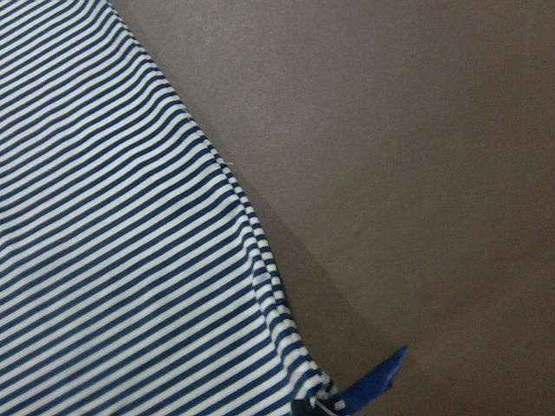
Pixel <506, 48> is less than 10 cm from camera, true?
Nope.

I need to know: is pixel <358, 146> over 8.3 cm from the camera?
Yep.

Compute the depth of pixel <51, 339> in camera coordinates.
20.2 cm.

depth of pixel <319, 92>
21.6 cm.

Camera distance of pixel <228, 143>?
21.4 cm.

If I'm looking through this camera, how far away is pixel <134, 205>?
21.2 cm.

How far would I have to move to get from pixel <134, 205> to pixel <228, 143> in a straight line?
5.9 cm.

